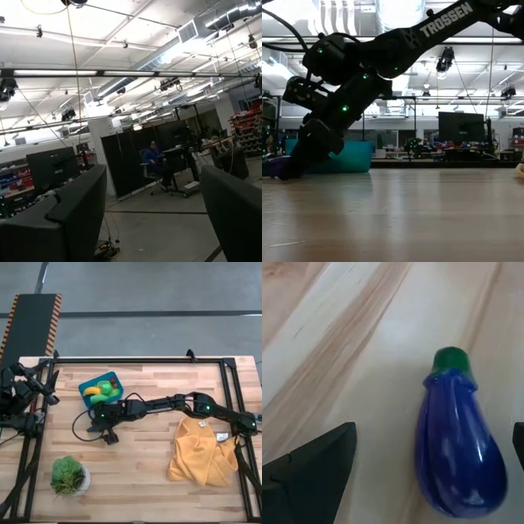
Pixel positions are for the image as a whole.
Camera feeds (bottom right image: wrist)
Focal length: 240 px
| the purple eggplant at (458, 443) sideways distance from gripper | right 0.5 centimetres |
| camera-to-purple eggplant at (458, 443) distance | 9.1 centimetres |
